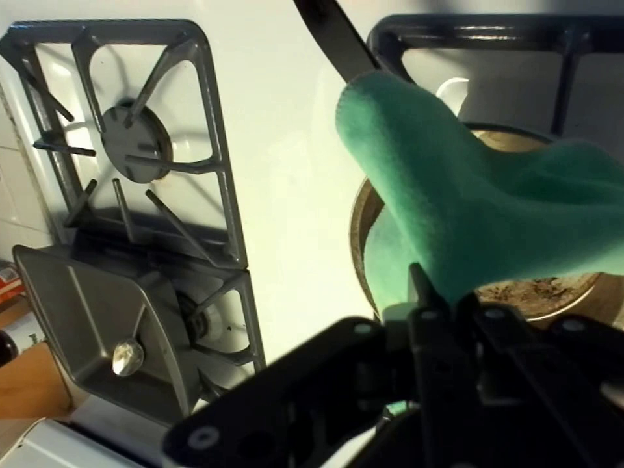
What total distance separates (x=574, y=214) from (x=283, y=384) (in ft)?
0.35

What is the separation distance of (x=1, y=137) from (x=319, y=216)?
17.36 inches

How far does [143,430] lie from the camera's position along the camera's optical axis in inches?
28.81

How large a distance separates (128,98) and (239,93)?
146mm

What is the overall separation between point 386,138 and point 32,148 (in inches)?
22.38

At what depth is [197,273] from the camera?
543 mm

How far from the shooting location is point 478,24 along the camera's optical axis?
0.29 meters

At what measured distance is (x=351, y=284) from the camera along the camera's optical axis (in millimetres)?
447

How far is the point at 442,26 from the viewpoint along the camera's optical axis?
0.30 meters

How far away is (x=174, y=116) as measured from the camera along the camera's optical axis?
46.9cm

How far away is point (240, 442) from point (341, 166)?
0.33 metres

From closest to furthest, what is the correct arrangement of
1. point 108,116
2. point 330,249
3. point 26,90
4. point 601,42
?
1. point 601,42
2. point 330,249
3. point 108,116
4. point 26,90

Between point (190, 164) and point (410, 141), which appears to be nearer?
point (410, 141)

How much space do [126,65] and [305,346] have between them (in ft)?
1.46

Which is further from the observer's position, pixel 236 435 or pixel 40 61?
pixel 40 61

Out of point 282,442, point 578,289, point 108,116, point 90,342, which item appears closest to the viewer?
point 282,442

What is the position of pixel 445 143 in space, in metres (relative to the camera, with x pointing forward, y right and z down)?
(0.157, 0.045, -0.030)

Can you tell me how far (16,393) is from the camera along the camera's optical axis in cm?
74.4

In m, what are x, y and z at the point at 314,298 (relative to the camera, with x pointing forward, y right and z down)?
(0.482, 0.004, 0.065)

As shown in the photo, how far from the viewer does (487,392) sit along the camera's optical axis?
0.11 meters

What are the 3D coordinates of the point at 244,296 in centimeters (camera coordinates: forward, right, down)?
(52.8, -7.2, 6.8)

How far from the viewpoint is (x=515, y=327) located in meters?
0.12

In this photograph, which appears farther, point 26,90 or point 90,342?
point 90,342
